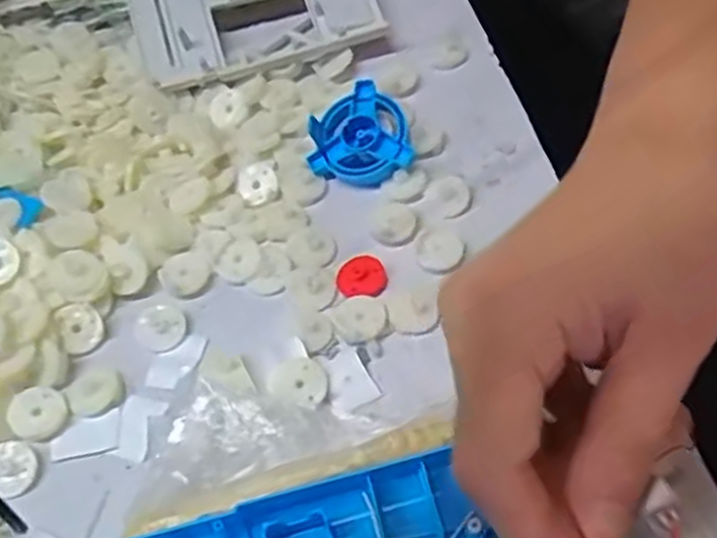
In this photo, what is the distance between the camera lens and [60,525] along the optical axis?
305 mm

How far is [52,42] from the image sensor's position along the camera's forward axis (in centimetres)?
49.8

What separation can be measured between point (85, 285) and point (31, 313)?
26 mm

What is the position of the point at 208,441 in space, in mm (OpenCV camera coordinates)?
(-59, 68, 299)

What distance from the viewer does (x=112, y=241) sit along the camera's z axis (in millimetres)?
377

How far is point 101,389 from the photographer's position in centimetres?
33.7

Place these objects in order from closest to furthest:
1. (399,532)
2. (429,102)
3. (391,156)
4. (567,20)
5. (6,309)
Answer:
(399,532), (6,309), (391,156), (429,102), (567,20)

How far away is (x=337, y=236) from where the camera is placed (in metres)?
0.38

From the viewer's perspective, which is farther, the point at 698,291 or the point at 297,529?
the point at 297,529

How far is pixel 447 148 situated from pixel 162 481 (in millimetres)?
222

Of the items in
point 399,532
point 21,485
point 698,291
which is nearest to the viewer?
point 698,291

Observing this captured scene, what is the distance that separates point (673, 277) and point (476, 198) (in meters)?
0.19

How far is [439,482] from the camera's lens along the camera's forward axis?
25.8cm

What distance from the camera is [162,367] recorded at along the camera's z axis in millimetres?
346

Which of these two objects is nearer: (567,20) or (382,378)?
(382,378)

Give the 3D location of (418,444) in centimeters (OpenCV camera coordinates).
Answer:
(2.2, 6.2, 26.4)

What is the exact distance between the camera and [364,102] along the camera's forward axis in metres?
0.40

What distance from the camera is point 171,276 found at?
37.1 centimetres

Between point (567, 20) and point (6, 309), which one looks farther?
point (567, 20)

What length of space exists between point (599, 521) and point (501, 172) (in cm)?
23.0

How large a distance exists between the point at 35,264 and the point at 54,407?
0.07 meters

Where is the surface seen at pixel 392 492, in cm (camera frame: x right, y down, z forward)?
(1.2, 7.9, 26.1)

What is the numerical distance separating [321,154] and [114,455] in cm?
18.0
